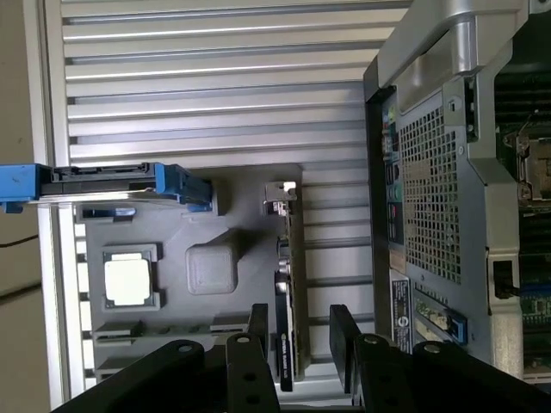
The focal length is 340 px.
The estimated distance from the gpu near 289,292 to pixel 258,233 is 8.7 centimetres.
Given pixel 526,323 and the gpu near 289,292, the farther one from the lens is pixel 526,323.
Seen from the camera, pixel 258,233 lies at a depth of 33.7 centimetres.
